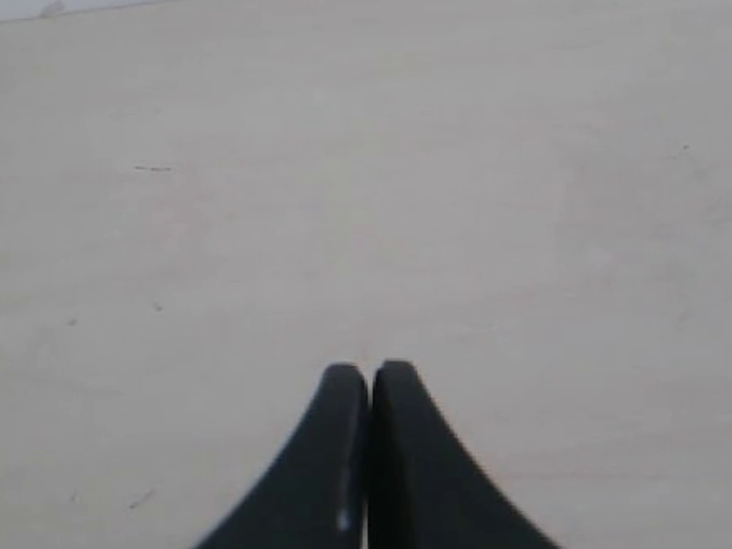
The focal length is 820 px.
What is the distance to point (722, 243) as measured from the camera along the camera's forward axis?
36.5 centimetres

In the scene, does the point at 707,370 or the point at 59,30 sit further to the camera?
the point at 59,30

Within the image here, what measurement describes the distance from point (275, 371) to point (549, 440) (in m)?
0.112

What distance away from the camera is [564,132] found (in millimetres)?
444

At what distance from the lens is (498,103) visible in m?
0.473

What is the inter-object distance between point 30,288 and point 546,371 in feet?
0.803

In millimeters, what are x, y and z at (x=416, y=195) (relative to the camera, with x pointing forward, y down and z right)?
(417, -40, 26)

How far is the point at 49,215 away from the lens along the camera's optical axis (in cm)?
44.2

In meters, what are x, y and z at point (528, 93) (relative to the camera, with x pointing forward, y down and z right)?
(0.477, -0.107, 0.096)

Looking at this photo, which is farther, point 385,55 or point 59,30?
point 59,30

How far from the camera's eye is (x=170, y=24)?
60.9 centimetres

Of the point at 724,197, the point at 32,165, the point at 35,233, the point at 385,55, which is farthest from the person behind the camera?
the point at 385,55

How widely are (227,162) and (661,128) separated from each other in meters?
0.239

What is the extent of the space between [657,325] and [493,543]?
0.921 feet

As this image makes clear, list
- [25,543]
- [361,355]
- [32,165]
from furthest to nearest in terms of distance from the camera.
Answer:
[32,165] → [361,355] → [25,543]

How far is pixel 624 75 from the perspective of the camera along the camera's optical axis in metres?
0.480

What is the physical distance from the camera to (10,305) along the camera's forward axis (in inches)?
15.41

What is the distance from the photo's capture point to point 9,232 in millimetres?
435

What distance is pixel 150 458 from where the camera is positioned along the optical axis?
0.318 metres

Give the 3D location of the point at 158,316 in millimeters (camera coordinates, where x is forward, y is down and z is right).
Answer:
(374, 19, -93)

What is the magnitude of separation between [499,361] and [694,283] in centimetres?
9.3

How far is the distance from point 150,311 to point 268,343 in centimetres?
6.2

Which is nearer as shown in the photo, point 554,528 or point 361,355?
point 554,528
